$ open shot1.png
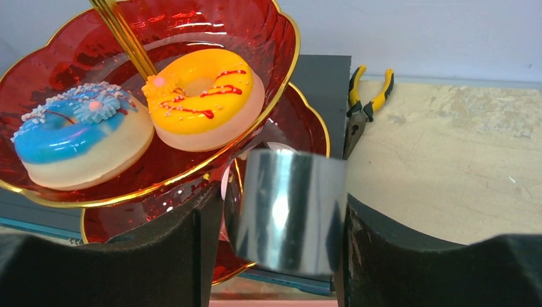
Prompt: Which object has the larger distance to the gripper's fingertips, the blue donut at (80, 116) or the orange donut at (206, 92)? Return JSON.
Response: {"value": "blue donut"}

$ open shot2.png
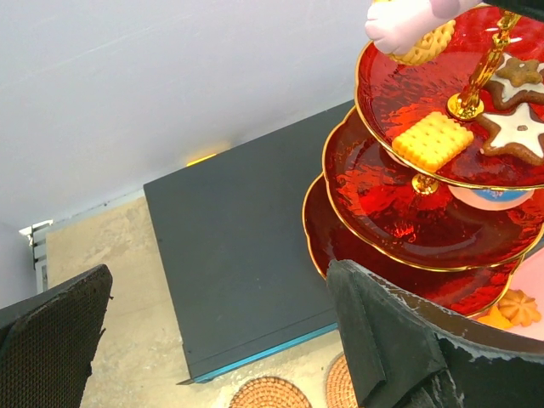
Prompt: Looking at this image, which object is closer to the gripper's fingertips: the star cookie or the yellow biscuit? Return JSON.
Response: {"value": "yellow biscuit"}

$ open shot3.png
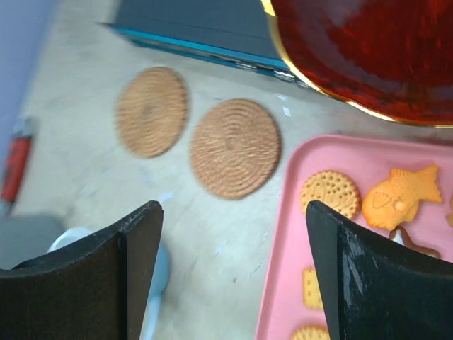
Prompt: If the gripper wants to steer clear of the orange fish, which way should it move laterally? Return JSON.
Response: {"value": "left"}

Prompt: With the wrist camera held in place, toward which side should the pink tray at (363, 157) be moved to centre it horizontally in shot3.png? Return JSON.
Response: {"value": "left"}

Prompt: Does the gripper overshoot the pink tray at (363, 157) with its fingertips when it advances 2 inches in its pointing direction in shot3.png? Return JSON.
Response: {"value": false}

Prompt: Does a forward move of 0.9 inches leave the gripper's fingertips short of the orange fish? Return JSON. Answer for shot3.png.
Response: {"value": true}

